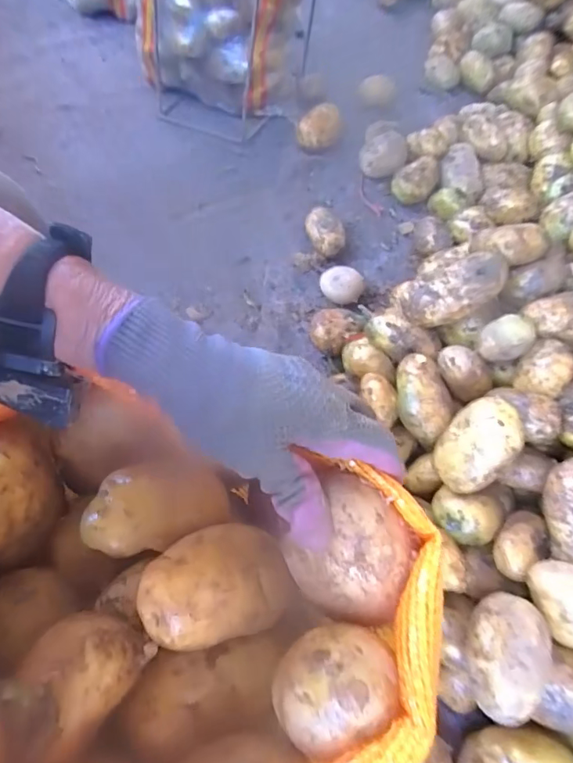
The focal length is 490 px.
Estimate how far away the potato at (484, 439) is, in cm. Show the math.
Edge pixels: (512, 406), (442, 483)
Physical span ≈ 11.6 cm
Apparent span = √((512 − 442)² + (483 − 406)²) = 104 px
Distance = focal length × physical span / apparent span = 490 × 11.6 / 104 = 54.7 cm
